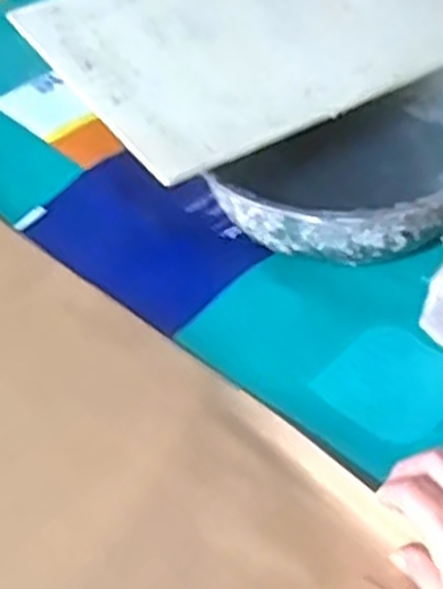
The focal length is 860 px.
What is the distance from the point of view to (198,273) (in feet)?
1.990

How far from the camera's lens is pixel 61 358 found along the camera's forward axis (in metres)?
0.548

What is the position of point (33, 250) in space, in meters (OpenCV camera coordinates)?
(-0.129, -0.028, 0.625)

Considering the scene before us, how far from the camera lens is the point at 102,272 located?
0.618 metres

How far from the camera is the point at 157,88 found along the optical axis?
603 millimetres

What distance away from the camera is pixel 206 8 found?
65.9cm

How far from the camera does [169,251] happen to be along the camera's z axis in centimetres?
62.3

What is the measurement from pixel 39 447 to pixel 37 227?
0.198 meters

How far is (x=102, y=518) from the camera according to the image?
467 millimetres

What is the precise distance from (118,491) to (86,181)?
0.272m

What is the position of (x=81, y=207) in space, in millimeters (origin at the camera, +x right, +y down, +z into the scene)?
(-100, -60, 655)

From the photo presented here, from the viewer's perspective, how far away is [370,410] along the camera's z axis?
0.517 meters

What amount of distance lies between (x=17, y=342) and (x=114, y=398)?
78mm

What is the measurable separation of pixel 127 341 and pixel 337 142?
0.228 meters

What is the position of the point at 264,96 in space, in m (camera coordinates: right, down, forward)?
(0.029, -0.124, 0.585)

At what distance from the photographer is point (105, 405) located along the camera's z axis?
521mm
